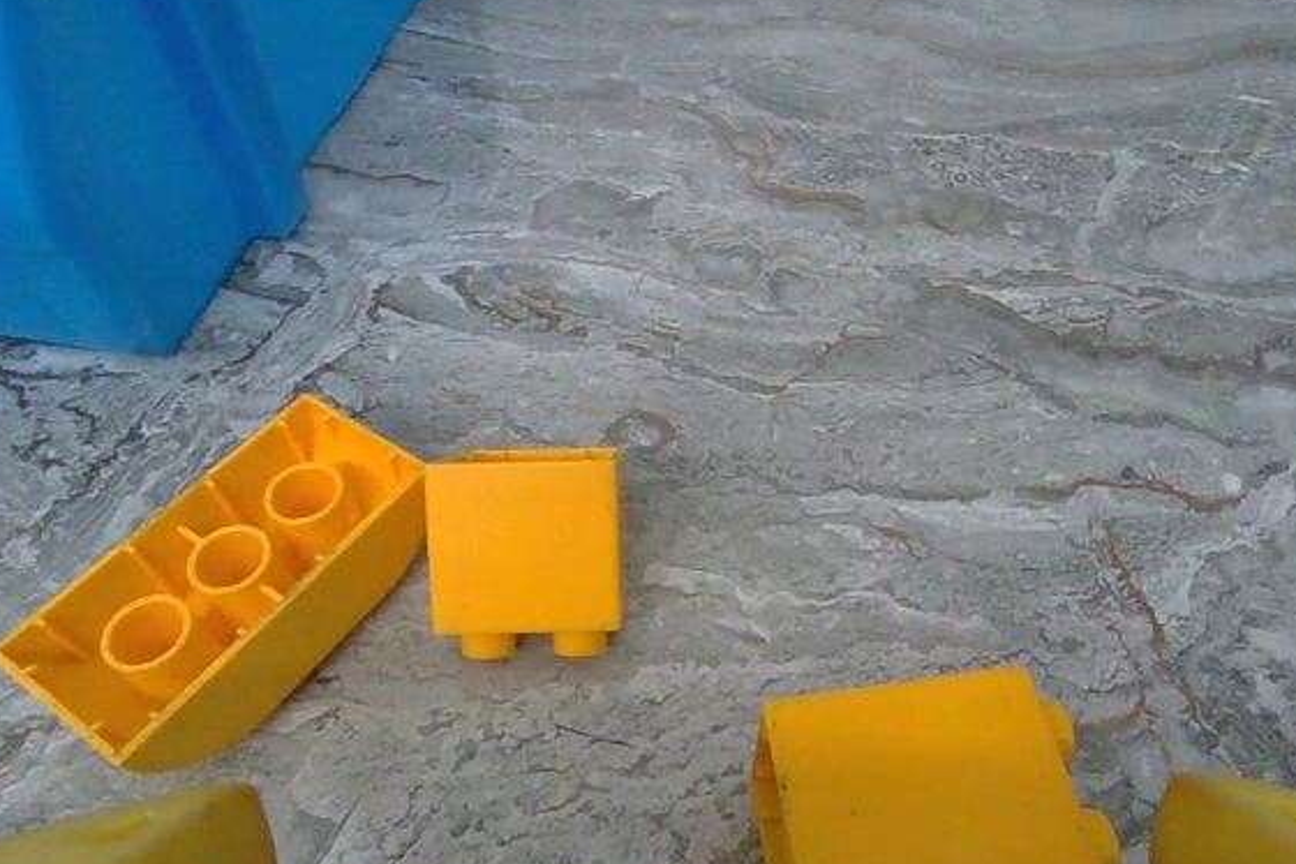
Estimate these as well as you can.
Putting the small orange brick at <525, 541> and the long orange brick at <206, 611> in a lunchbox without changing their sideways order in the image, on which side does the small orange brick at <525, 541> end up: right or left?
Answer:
right
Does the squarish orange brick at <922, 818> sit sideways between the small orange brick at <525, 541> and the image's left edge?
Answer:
no
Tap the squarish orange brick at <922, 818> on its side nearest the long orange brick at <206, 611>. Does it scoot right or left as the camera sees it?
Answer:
right
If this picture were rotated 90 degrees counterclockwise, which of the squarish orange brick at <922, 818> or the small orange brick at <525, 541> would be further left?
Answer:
the small orange brick
